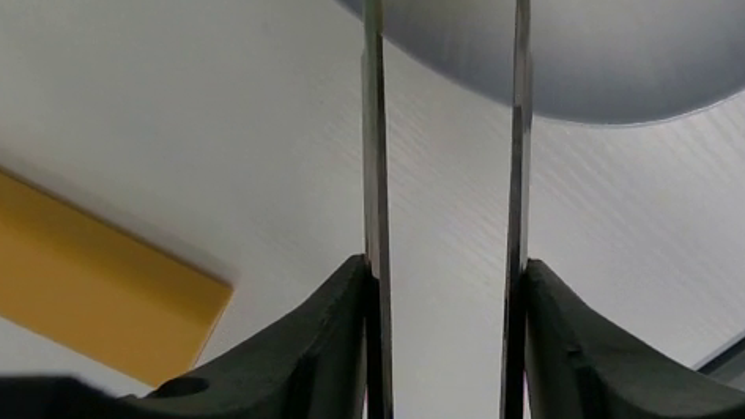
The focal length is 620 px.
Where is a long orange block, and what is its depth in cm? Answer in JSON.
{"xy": [38, 263], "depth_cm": 23.8}
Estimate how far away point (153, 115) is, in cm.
23.9
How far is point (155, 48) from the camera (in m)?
0.228
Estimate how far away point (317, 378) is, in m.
0.082
